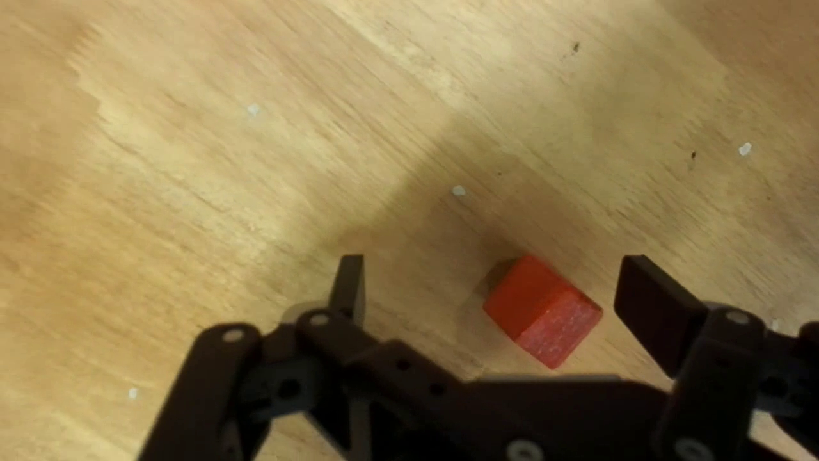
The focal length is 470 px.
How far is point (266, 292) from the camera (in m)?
0.191
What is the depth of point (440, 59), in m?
0.176
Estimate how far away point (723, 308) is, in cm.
12.2
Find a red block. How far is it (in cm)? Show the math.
Location: (547, 315)
Opposite edges: (502, 279), (579, 342)
Size in the image = sqrt((579 - 502)^2 + (342 - 279)^2) = 99 px
Physical size ≈ 3.4 cm
Depth = focal length * physical size / size in the image = 470 * 3.4 / 99 = 16.1 cm
